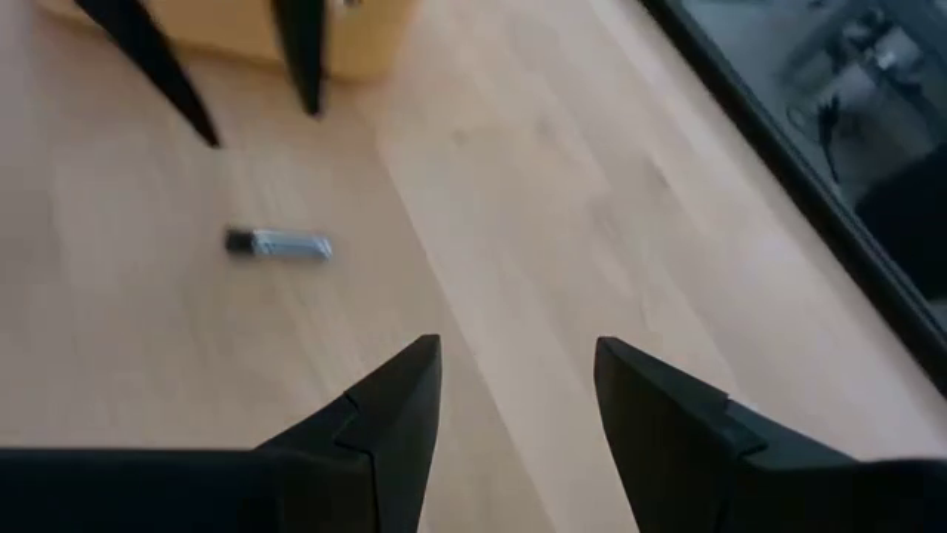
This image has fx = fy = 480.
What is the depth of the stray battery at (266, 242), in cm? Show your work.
Physical span: about 4.4 cm
Endpoints: (225, 241), (330, 246)
Apparent span = sqrt((330 - 225)^2 + (246 - 241)^2) = 105 px
Distance = focal length * physical span / apparent span = 480 * 4.4 / 105 = 20.1 cm
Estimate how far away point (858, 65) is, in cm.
234.9
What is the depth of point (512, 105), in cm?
30.8
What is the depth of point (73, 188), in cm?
19.5
